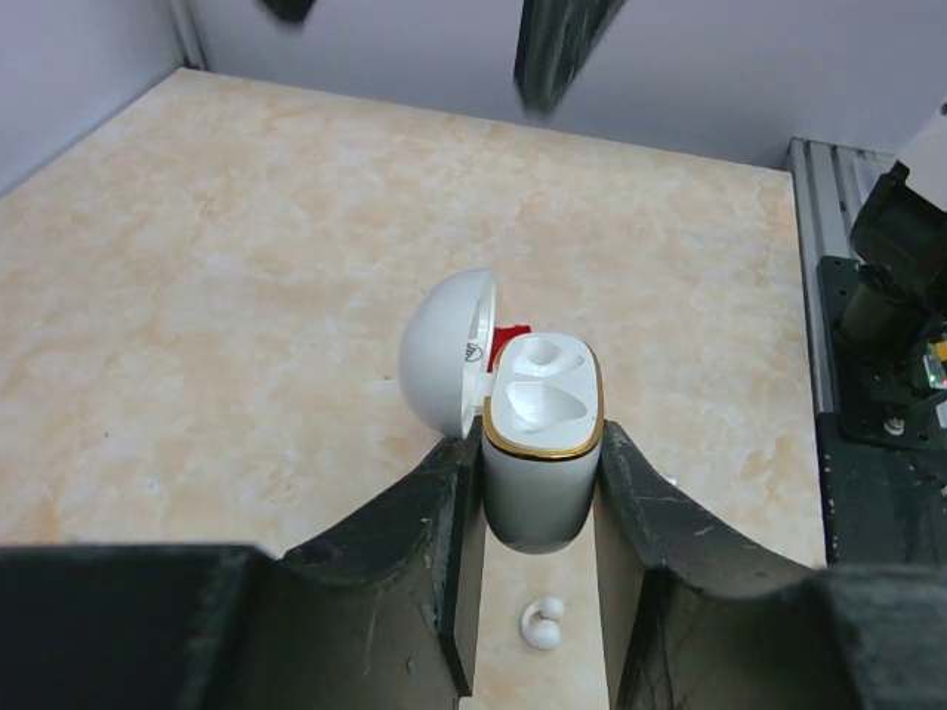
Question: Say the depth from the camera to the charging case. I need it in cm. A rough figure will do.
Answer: 12

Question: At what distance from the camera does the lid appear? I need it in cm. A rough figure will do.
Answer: 12

